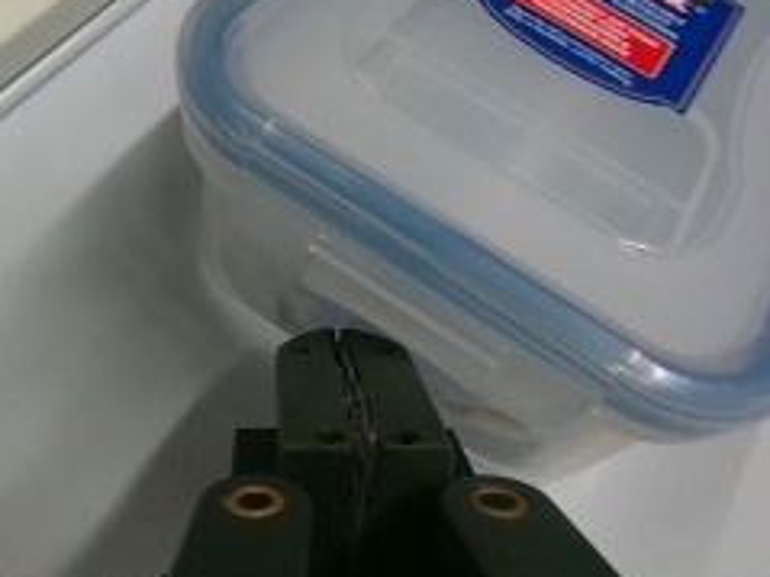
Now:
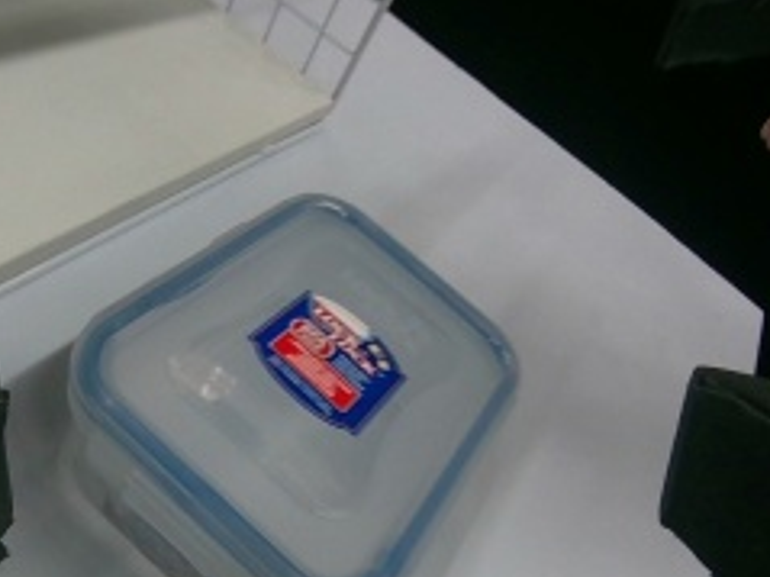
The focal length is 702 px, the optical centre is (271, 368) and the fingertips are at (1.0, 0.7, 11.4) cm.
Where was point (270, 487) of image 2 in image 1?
[557, 216]
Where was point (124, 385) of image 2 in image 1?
[272, 94]
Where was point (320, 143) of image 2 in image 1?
out of view
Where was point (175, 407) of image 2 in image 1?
[365, 113]
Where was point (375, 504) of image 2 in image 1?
[743, 223]
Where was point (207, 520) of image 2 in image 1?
[461, 288]
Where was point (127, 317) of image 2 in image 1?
out of view
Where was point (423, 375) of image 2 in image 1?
out of view
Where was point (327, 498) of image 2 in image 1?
[654, 221]
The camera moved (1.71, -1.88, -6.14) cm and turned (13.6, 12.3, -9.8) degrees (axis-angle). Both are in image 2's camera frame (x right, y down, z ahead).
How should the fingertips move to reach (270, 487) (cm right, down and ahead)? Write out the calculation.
Same point in image 1: (557, 216)
Lens distortion: small
With the camera's turn undone = (557, 216) rotated by (-13.6, -12.3, 9.8) degrees = (396, 423)
Shift in x = 396 − 270 = 126 px
Pixels from centre = 396 − 271 = 125 px
Depth = (focal length × move right − pixels from centre × move ahead) ÷ shift = (702 × 1.71 − 125 × (-6.14)) ÷ 126 = (1200.42 − (-767.5)) ÷ 126 = 1967.92 ÷ 126 = 15.6 cm
Right of the camera = (x − centre x) × depth ÷ focal length = (270 − 271) × 15.6 ÷ 702 = 0.0 cm
Down from the camera = (y − centre y) × depth ÷ focal length = (487 − 368) × 15.6 ÷ 702 = 2.6 cm
From the fingertips = (right, down, depth) − fingertips = (0.0, 2.6, 15.6) − (1.0, 0.7, 11.4) = (-1.0, 1.9, 4.2) cm
Between the fingers? no
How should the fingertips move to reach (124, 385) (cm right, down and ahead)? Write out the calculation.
Same point in image 1: (272, 94)
Lens distortion: small
With the camera's turn undone = (272, 94) rotated by (-13.6, -12.3, 9.8) degrees = (155, 261)
Shift in y = 261 − 385 = -124 px
Pixels from centre = 261 − 368 = -107 px
Depth = (focal length × move down − pixels from centre × move ahead) ÷ shift = (702 × (-1.88) − (-107) × (-6.14)) ÷ (-124) = (-1319.76 − 656.98) ÷ (-124) = -1976.74 ÷ (-124) = 15.9 cm
Right of the camera = (x − centre x) × depth ÷ focal length = (124 − 271) × 15.9 ÷ 702 = -3.3 cm
Down from the camera = (y − centre y) × depth ÷ focal length = (385 − 368) × 15.9 ÷ 702 = 0.4 cm
From the fingertips = (right, down, depth) − fingertips = (-3.3, 0.4, 15.9) − (1.0, 0.7, 11.4) = (-4.3, -0.3, 4.5) cm
Between the fingers? no
